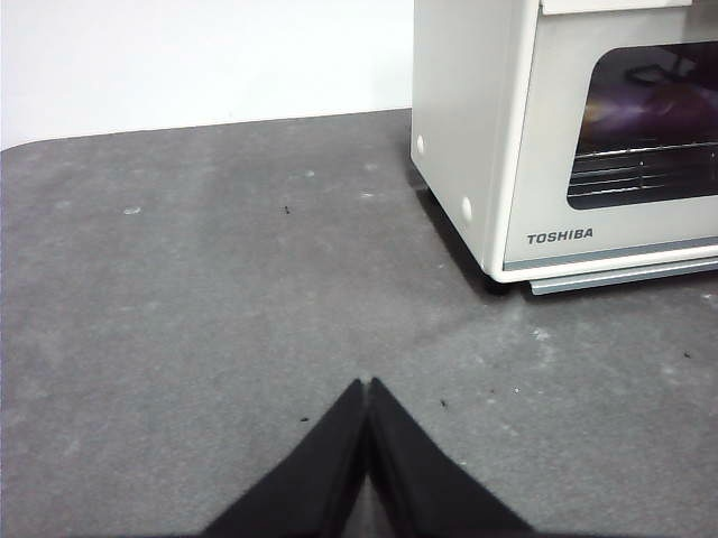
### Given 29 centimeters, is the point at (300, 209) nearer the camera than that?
no

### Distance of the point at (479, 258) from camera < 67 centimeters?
yes

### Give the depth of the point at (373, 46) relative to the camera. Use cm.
about 67.1 centimeters

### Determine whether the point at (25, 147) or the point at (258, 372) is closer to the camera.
the point at (258, 372)

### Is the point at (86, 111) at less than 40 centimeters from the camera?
no

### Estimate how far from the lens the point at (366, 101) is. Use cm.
about 71.1 centimeters

